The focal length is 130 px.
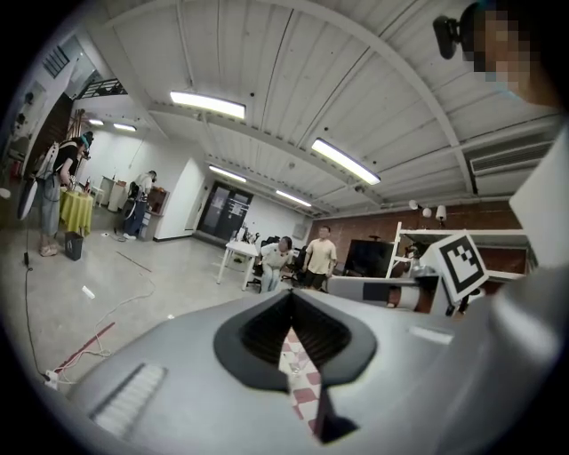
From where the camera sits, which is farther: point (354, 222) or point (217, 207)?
point (217, 207)

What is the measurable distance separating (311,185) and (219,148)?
9.119 ft

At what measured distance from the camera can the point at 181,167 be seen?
2769 mm

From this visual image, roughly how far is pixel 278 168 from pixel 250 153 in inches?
32.47

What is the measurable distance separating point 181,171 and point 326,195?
3.911m

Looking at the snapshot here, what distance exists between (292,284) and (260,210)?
306.3 cm

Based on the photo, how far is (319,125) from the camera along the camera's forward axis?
1652 mm

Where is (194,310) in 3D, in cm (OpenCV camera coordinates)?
(-114.9, 104.5, 129.3)

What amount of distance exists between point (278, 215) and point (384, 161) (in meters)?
4.132

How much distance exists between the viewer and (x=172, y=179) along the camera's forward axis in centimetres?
270.2

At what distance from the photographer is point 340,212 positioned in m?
4.577

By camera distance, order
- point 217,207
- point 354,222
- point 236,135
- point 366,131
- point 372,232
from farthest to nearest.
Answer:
point 217,207
point 354,222
point 372,232
point 236,135
point 366,131

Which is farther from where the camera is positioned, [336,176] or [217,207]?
[217,207]

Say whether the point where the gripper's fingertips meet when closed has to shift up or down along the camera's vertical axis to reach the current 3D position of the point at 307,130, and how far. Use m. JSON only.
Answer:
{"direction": "up", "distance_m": 1.561}

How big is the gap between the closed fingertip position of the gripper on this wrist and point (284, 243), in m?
2.165

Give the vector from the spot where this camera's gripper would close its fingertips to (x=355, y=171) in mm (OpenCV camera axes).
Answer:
(1026, -897, 1712)

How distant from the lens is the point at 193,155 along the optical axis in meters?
2.935

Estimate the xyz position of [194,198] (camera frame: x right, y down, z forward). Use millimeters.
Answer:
(-3162, -946, 3968)

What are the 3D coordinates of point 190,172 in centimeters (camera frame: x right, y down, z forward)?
(-274.8, -152.8, 317.4)

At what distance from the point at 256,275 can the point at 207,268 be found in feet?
4.249

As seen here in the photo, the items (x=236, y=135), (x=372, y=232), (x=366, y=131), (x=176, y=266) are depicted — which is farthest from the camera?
(x=372, y=232)

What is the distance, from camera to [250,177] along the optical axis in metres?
3.969

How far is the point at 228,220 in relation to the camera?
16.488 ft

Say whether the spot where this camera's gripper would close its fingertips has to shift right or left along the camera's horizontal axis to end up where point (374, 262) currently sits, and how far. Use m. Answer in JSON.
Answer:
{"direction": "right", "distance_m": 1.671}

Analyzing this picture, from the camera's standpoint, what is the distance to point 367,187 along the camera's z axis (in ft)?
9.092

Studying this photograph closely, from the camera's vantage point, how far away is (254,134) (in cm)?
205.3

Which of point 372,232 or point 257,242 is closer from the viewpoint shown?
point 372,232
